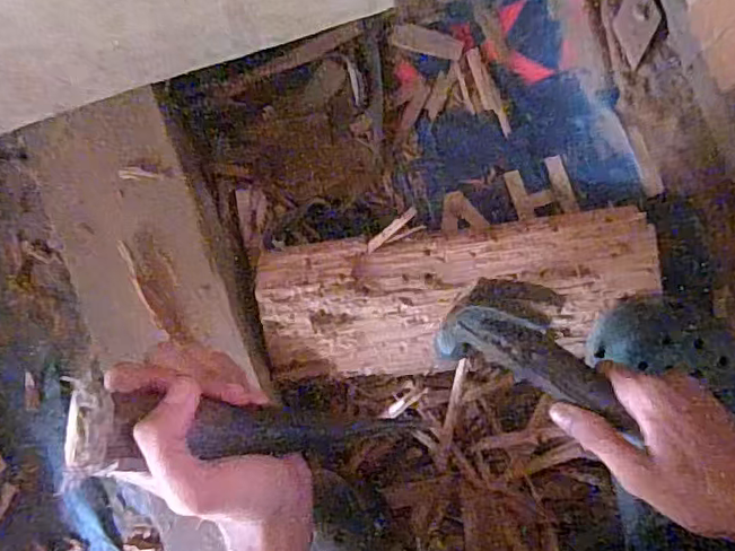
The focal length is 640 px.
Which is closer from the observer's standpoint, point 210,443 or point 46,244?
point 210,443

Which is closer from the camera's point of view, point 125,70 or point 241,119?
point 125,70

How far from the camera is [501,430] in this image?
19.96 inches

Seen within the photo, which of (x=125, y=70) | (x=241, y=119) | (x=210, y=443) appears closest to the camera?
(x=210, y=443)

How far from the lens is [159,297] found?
47.5cm

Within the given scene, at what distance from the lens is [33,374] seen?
53.8 centimetres

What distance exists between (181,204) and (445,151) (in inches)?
8.69

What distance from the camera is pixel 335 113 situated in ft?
1.770

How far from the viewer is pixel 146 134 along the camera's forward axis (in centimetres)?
48.5

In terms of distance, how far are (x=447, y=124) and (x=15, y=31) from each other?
322 mm

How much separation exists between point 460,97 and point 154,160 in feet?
0.834

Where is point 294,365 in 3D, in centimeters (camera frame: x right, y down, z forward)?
(-5.7, 7.0, 49.6)

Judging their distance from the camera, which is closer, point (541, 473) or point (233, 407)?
point (233, 407)

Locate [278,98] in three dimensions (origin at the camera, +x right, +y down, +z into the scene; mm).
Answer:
(-74, -146, 529)

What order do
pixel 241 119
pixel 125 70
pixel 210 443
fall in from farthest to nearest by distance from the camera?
pixel 241 119 → pixel 125 70 → pixel 210 443

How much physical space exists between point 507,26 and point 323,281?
0.264 metres

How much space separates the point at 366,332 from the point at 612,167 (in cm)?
23.8

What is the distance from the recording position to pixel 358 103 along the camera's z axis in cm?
54.1

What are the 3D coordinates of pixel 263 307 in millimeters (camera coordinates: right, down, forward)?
(-80, 25, 489)

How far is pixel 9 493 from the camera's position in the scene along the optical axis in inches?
21.27

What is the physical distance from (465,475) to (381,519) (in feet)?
0.244

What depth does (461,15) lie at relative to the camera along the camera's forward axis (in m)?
0.535

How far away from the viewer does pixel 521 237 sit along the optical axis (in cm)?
47.5
